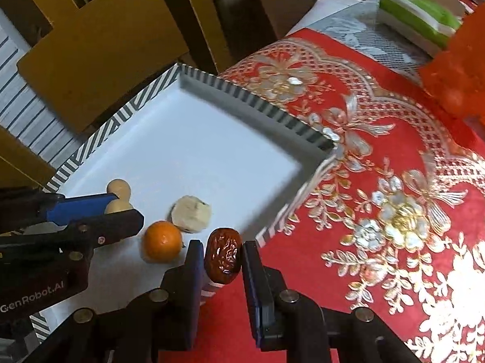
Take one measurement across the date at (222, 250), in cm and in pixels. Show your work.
Real size ≈ 2.8 cm
Opposite edges: (221, 284), (224, 227)
Size in pixels = √((224 − 221)² + (284 − 227)²) = 57 px
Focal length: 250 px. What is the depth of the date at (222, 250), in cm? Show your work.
Distance = focal length × real size ÷ size in pixels = 250 × 2.8 ÷ 57 = 12.3 cm
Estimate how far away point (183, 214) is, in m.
0.205
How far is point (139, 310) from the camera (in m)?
0.068
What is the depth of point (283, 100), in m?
0.263
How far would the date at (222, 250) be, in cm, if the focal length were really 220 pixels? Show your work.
Distance = focal length × real size ÷ size in pixels = 220 × 2.8 ÷ 57 = 10.8 cm
